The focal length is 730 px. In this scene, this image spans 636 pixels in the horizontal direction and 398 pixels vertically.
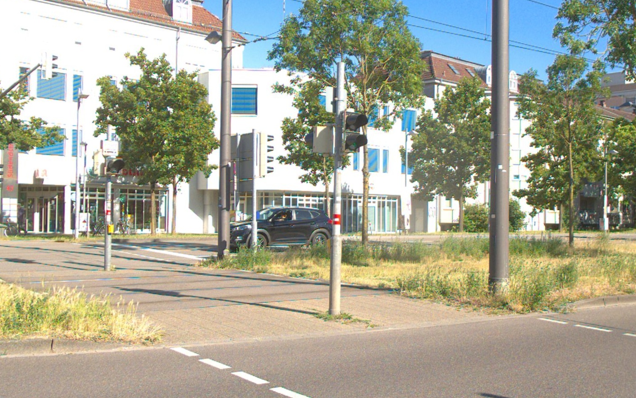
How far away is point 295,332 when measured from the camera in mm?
9165

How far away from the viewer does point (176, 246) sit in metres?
29.5

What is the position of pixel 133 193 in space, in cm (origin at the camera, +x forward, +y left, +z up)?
(4939, 1239, 35)

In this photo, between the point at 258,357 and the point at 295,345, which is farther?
the point at 295,345

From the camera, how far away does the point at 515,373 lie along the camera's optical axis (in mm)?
7164

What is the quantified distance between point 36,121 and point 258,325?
30.6 metres

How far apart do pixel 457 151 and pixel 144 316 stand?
37.6 m

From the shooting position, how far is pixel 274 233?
2679 cm

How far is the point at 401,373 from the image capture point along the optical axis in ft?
23.0

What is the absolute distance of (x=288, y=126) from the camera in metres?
42.3

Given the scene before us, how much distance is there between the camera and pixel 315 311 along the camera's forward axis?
10722 millimetres

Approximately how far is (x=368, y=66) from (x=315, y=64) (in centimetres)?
324

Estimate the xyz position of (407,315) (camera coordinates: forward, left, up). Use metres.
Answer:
(10.84, -1.33, -1.64)

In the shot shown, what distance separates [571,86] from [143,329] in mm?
25336

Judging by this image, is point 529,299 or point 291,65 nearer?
point 529,299

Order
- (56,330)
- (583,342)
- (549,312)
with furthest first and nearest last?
(549,312), (583,342), (56,330)

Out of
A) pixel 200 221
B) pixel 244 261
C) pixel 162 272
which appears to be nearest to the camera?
pixel 162 272

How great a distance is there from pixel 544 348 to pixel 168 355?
424 cm

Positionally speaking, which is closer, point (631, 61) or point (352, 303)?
point (352, 303)

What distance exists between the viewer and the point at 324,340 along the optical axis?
856cm

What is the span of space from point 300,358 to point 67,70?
42.6 metres

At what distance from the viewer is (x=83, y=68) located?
154 feet

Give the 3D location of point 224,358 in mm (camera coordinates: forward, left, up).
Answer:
(7474, 950, -1550)
